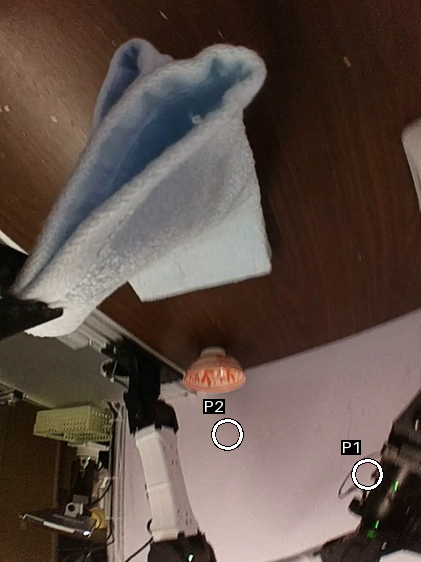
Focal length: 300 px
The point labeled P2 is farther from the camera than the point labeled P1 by 0.178 m.
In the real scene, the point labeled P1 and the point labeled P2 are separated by 0.323 m, point to point.
